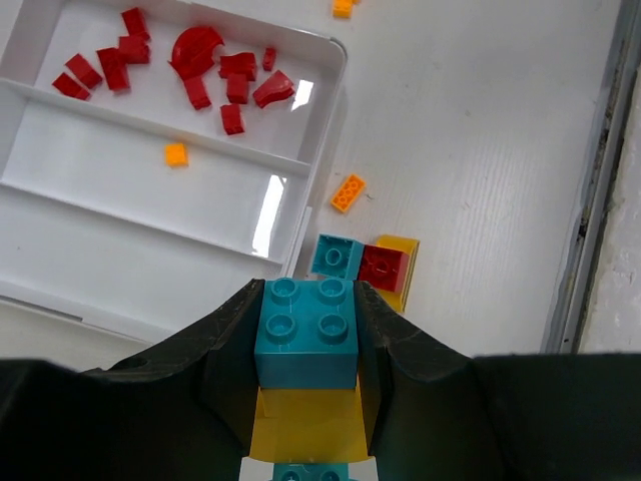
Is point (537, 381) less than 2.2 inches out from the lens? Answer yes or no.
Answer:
Yes.
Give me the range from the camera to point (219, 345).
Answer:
87 millimeters.
